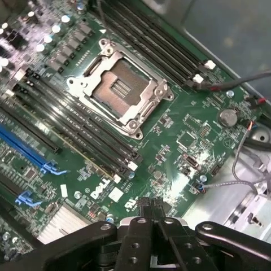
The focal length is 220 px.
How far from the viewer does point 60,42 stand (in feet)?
0.805

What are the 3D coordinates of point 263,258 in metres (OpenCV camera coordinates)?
(0.046, 0.044, 0.078)

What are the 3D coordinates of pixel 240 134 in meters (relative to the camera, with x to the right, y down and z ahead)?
(0.121, -0.001, 0.253)

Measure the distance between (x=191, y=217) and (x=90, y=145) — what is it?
0.142m

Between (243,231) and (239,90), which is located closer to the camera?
(243,231)

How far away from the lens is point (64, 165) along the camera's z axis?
0.804ft

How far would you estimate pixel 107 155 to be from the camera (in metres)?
0.243

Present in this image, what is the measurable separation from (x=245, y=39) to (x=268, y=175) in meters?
0.165

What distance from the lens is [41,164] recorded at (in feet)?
0.771

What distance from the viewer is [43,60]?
245mm

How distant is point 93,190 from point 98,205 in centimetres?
1.8

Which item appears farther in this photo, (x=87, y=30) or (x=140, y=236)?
(x=87, y=30)

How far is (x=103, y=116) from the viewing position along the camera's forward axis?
24.5 cm

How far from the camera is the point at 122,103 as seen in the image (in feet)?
0.804

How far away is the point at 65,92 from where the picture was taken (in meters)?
0.245

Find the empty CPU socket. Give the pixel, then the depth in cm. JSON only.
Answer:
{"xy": [119, 87], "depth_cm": 24.6}

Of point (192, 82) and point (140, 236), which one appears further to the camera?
point (192, 82)
